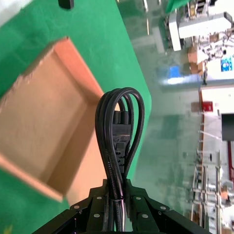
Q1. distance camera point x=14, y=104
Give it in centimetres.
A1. 32.1 centimetres.

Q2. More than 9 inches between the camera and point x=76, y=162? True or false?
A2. True.

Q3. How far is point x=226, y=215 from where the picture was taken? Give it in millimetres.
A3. 4244 millimetres.

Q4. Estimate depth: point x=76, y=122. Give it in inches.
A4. 18.1 inches.

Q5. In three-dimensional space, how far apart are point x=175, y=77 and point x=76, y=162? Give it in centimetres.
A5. 416.1 centimetres.

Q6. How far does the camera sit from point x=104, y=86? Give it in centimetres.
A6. 58.2 centimetres.

